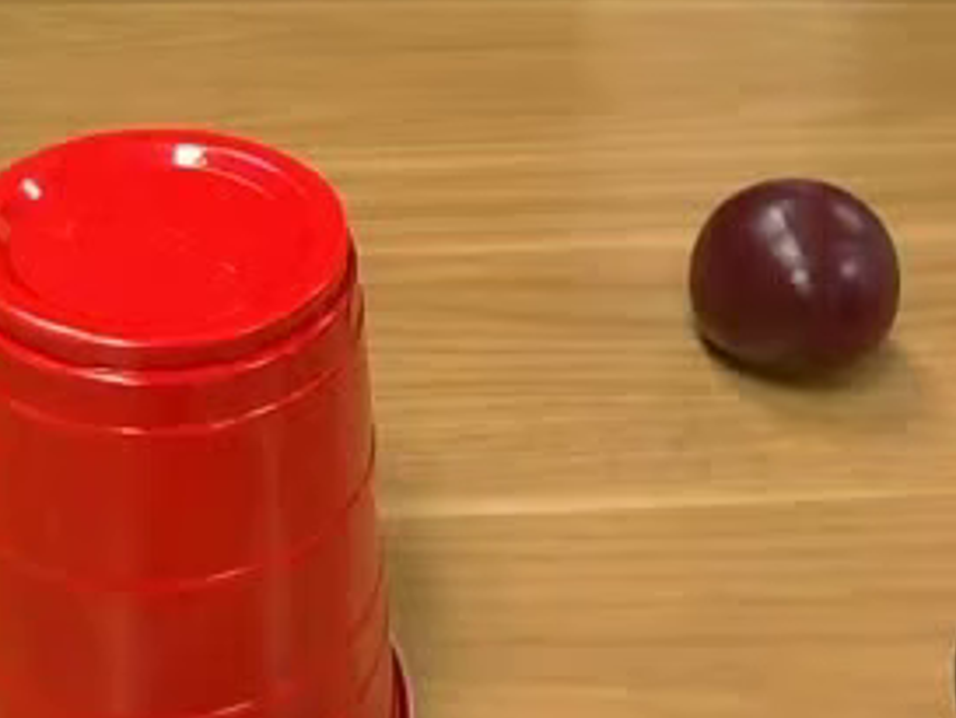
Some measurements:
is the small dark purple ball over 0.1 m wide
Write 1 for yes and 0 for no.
0
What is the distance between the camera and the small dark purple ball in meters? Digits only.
0.344
